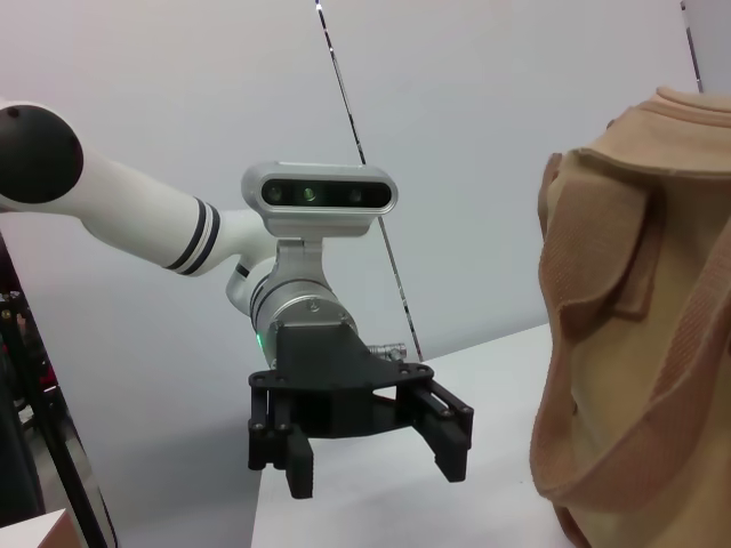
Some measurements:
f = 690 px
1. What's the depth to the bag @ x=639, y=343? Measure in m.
0.306
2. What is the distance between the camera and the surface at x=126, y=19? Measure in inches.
30.0
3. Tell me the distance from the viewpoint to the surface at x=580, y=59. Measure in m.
0.811
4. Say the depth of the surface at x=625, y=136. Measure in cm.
33.8
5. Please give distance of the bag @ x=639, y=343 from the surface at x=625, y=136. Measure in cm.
10.3
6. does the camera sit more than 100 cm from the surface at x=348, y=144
no
